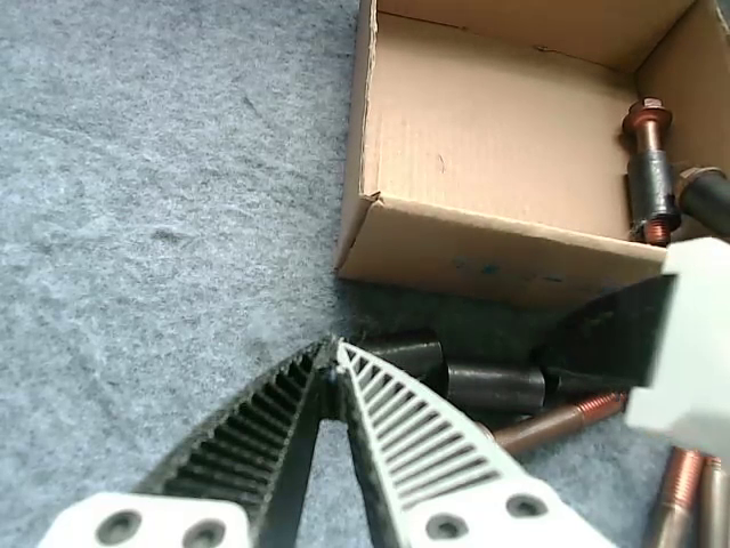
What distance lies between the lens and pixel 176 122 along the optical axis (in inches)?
7.93

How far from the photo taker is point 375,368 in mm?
118

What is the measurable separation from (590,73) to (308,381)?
0.225 m

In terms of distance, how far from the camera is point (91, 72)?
20.4cm

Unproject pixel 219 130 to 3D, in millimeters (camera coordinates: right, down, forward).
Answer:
(-57, -57, 204)

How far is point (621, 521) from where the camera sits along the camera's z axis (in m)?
0.168

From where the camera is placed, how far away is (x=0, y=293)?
16.3 centimetres

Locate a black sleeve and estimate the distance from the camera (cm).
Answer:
[650,171], 22.1 cm

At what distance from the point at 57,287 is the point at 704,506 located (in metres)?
0.225

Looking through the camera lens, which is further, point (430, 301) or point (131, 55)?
point (131, 55)

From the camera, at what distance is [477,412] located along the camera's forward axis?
17.1 centimetres

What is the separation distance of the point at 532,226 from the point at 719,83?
14.3 cm

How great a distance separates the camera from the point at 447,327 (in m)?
0.186

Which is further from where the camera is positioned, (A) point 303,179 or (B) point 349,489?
(A) point 303,179

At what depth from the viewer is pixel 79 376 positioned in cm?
15.7

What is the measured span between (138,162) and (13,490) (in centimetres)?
11.3

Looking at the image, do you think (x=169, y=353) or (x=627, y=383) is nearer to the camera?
(x=627, y=383)

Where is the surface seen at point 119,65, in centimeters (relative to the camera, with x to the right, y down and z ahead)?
(-9.9, -8.4, 20.8)
